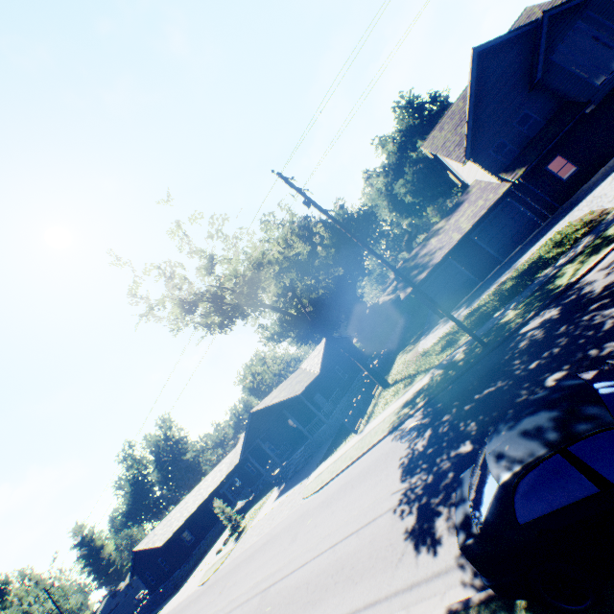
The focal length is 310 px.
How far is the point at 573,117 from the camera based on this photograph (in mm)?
18578

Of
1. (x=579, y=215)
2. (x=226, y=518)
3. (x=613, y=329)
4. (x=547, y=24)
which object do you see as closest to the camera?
(x=613, y=329)

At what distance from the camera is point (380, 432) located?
1559 centimetres

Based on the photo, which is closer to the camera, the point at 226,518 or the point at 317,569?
the point at 317,569

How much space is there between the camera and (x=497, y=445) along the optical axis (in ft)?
15.1

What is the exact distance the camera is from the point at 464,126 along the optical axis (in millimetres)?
23594

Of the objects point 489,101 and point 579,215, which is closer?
point 579,215

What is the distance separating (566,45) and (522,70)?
22.1ft

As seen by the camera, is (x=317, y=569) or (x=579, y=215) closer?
(x=317, y=569)

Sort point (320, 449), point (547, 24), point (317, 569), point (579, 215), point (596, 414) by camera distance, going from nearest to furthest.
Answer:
1. point (596, 414)
2. point (317, 569)
3. point (579, 215)
4. point (547, 24)
5. point (320, 449)

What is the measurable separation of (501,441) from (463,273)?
2203cm

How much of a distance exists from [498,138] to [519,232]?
667 centimetres

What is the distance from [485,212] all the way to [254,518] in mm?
31238

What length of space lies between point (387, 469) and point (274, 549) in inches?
343

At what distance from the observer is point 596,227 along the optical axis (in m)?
12.4

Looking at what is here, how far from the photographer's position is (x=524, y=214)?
21609 mm

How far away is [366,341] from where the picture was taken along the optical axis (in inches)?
2087

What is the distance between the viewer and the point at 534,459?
385 centimetres

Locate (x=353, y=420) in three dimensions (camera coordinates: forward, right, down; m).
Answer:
(20.41, 3.09, 7.56)

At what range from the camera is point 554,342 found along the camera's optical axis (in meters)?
8.74

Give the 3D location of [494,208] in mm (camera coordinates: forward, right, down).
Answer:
(22219, 13574, -7117)

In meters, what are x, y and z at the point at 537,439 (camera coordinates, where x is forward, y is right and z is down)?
(4.00, 3.01, 1.73)

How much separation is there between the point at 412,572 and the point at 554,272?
12035 mm
